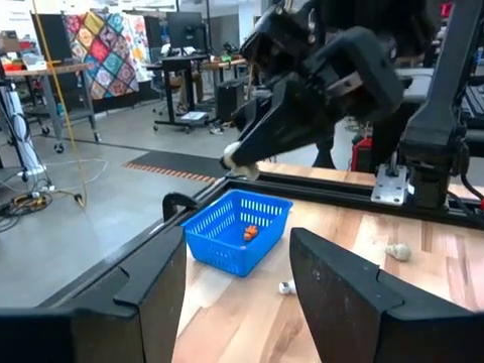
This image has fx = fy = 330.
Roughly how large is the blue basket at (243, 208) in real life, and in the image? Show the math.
Physical size ~ 12.7 cm
Edges: (196, 215), (275, 242)
Apparent size = sqrt((275 - 196)**2 + (242 - 215)**2) = 83 px
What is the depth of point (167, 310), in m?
0.079
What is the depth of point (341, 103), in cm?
24.4
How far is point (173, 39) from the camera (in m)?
4.084
